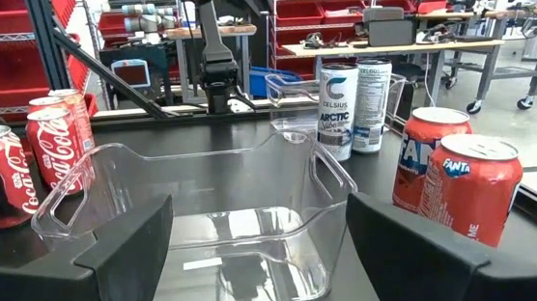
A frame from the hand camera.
the red soda can at (50,127) forward distance from tips along the gripper's pointing direction - 312 mm.
the red soda can at (50,127) lateral side relative to the gripper - Left.
